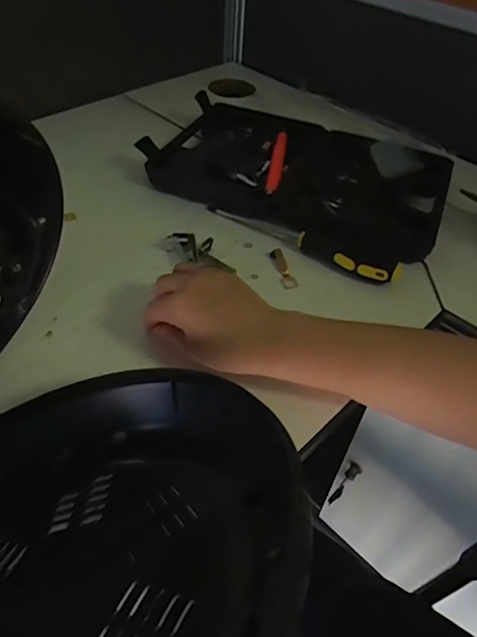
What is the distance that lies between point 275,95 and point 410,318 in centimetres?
48.0

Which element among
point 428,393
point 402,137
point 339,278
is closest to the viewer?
point 428,393

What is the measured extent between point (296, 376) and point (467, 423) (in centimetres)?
12.3

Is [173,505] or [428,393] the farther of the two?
[428,393]

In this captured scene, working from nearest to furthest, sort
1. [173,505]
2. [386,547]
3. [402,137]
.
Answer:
[173,505]
[402,137]
[386,547]

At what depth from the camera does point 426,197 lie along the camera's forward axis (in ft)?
1.858

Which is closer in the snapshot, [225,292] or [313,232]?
[225,292]

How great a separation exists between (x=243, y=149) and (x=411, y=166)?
216mm

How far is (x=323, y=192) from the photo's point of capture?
56.1 centimetres

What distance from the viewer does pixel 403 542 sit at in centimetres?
74.4

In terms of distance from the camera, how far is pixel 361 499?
76.4cm

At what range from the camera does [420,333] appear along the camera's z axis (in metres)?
0.355

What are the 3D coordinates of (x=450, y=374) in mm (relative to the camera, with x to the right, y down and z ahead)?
(148, 39, 329)

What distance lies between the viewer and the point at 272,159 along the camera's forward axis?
0.593 m

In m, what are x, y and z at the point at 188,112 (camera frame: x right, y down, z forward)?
(-0.070, -0.290, 0.663)

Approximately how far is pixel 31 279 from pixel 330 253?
0.286 m

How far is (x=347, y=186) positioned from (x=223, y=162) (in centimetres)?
15.6

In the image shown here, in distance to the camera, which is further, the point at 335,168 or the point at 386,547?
the point at 386,547

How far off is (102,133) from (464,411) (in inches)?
22.43

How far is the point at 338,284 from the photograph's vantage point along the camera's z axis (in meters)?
0.471

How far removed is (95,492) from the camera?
0.278 metres

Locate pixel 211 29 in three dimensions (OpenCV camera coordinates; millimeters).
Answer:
(-49, -526, 859)

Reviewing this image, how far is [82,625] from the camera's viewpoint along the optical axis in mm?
203
